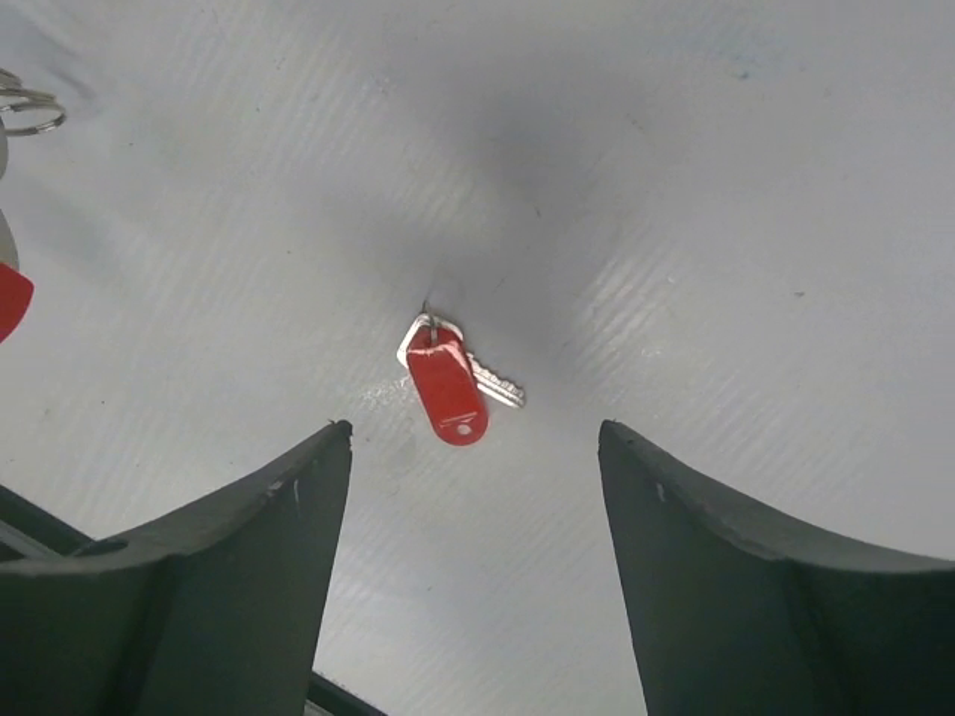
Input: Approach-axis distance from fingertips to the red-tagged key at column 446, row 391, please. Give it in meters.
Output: Looking down the gripper's axis, the fingertips are behind the red-tagged key at column 446, row 391 by 0.051 m.
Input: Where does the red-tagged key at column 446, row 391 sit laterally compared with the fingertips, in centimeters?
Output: Relative to the jaws, the side-to-side position of the red-tagged key at column 446, row 391 is 1.1 cm left.
